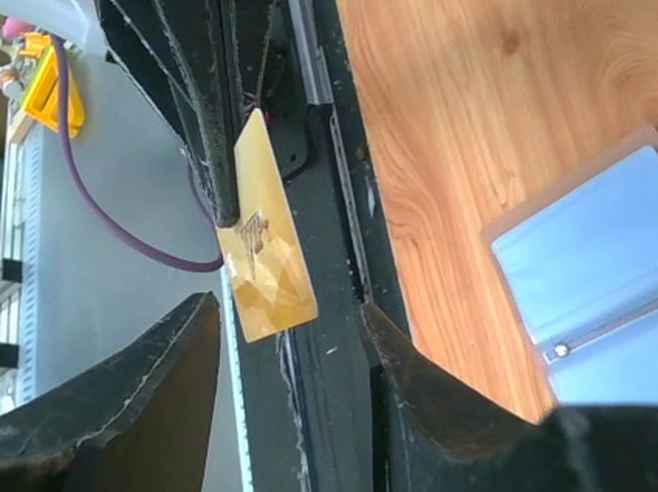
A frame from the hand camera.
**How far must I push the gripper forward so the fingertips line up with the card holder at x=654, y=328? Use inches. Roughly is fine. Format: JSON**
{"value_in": 3}

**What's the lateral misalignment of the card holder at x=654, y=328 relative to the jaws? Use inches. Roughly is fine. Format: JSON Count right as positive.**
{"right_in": 6}

